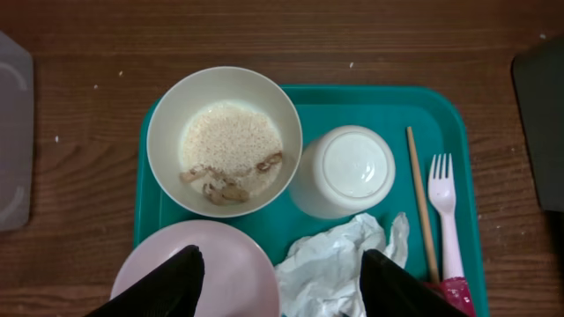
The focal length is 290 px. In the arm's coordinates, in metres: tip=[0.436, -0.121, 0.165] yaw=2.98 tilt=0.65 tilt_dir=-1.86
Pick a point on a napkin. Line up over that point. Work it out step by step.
Napkin: pixel (318, 272)
Spot straight below the gripper: (264, 230)
Offset right in the picture ≈ 0.046 m
Offset up in the picture ≈ -0.035 m
Picture right, in the arm's axes = (cos(yaw), sin(yaw)) = (cos(2.98), sin(2.98)) = (-0.987, 0.161)
Picture up, in the arm's axes = (-sin(yaw), cos(yaw)) = (-0.161, -0.987)
Move = offset right × picture right + offset up × picture up = 0.046 × (-0.987, 0.161) + (-0.035) × (-0.161, -0.987) = (-0.040, 0.042) m
Target = tip + move = (0.436, -0.121) + (-0.040, 0.042) = (0.396, -0.079) m
Distance to move = √((-0.040)² + 0.042²) = 0.058 m
Already lined up (within 0.02 m)? 0.058 ≥ 0.02, so no
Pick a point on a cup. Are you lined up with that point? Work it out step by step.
Cup: pixel (341, 183)
Spot straight below the gripper: (264, 230)
Offset right in the picture ≈ 0.046 m
Offset up in the picture ≈ 0.034 m
Picture right, in the arm's axes = (cos(yaw), sin(yaw)) = (cos(2.98), sin(2.98)) = (-0.987, 0.161)
Picture up, in the arm's axes = (-sin(yaw), cos(yaw)) = (-0.161, -0.987)
Move = offset right × picture right + offset up × picture up = 0.046 × (-0.987, 0.161) + 0.034 × (-0.161, -0.987) = (-0.051, -0.026) m
Target = tip + move = (0.436, -0.121) + (-0.051, -0.026) = (0.385, -0.147) m
Distance to move = √((-0.051)² + (-0.026)²) = 0.057 m
Lined up (within 0.02 m)? 0.057 ≥ 0.02, so no
